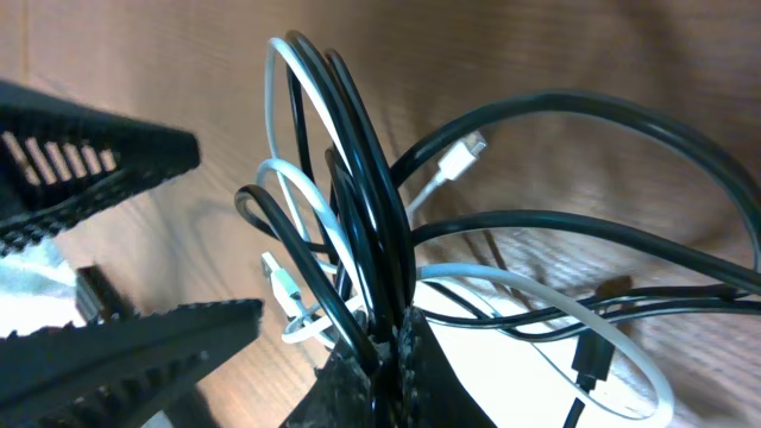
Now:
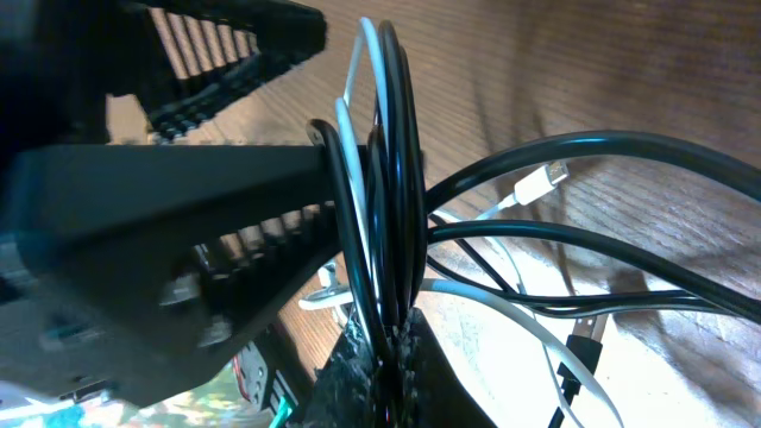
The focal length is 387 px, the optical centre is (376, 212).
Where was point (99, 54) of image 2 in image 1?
out of view
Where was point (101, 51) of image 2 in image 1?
out of view
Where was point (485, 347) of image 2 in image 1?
hidden
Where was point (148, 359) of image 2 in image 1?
out of view
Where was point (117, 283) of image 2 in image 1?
out of view
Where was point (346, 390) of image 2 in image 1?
on the gripper
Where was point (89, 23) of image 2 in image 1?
out of view
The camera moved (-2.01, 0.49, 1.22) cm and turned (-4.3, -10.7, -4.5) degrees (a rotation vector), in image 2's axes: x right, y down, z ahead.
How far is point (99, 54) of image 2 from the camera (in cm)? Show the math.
Same point in image 1: out of view, so can't triangulate
Estimated depth ~ 11.9 cm
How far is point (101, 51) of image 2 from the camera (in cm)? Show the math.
Same point in image 1: out of view, so can't triangulate
Estimated depth ~ 11.9 cm
